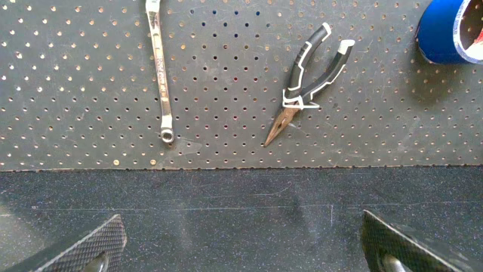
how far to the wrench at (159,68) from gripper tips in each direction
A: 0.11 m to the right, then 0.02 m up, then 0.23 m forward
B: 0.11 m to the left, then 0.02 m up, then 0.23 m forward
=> B
